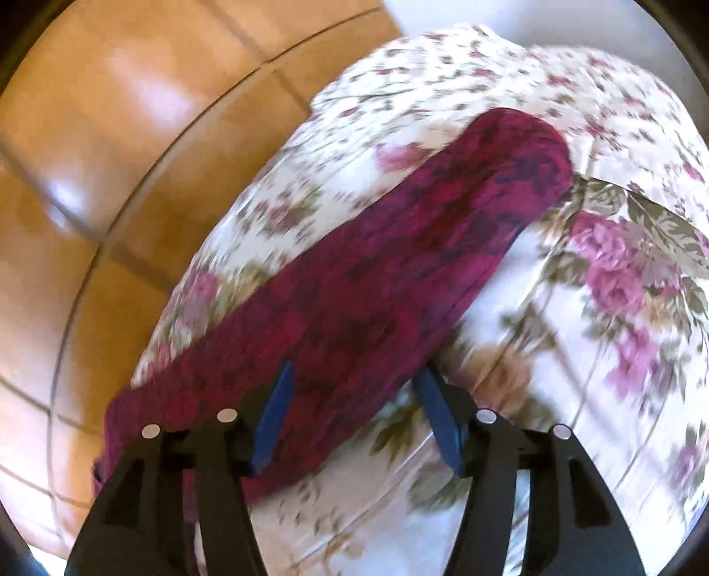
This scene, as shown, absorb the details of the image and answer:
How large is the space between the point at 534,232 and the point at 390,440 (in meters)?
0.13

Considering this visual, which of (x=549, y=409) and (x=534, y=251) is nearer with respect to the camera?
(x=549, y=409)

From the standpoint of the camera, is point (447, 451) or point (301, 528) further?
point (301, 528)

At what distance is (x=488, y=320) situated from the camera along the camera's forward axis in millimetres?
115

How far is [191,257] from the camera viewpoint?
1.224 feet

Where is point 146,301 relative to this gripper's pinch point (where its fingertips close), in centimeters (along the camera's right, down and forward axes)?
(-33.4, -2.7, 21.5)

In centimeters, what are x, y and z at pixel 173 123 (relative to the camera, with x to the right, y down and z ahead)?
(-26.3, -25.0, 27.1)

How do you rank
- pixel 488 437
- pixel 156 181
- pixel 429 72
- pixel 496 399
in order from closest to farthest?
pixel 488 437 < pixel 496 399 < pixel 429 72 < pixel 156 181

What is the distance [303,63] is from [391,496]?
563mm

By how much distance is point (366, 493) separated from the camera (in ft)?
0.35

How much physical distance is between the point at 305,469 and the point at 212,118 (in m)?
0.44

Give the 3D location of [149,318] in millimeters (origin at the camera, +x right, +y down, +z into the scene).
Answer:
(-336, 37, 356)

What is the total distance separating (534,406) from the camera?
0.09 m

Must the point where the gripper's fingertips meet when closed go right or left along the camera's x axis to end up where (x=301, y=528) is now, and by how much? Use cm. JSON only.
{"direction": "left", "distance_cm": 3.1}

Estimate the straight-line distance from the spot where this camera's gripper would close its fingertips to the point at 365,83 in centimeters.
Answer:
38.7

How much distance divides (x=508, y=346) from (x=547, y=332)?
0.02 m

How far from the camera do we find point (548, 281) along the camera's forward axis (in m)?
0.11

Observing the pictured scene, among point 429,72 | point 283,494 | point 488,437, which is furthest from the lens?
point 429,72

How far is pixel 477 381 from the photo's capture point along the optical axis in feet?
0.35

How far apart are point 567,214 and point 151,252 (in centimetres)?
47.6

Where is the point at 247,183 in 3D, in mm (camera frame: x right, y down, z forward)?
(-171, -179, 389)

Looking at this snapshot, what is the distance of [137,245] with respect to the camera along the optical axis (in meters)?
0.31

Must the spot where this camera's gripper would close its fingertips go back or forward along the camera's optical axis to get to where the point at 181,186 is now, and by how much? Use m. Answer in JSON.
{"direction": "forward", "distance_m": 0.194}

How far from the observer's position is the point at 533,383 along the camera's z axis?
0.09 meters

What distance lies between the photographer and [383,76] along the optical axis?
291 millimetres

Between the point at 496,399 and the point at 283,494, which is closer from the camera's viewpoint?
the point at 496,399

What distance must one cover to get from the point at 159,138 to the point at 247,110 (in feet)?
0.47
